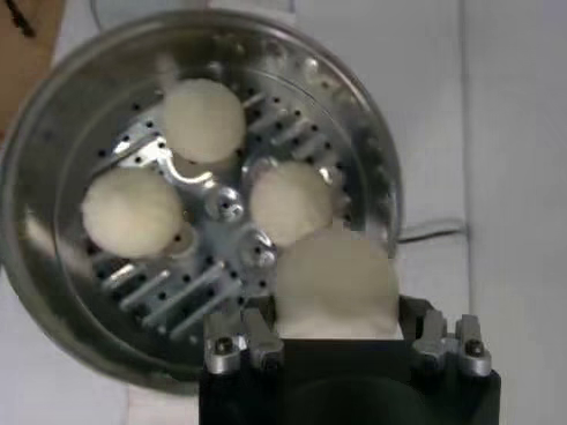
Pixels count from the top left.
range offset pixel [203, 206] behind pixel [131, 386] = 10.3 cm.
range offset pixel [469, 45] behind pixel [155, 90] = 21.9 cm.
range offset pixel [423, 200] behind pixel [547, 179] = 14.0 cm.
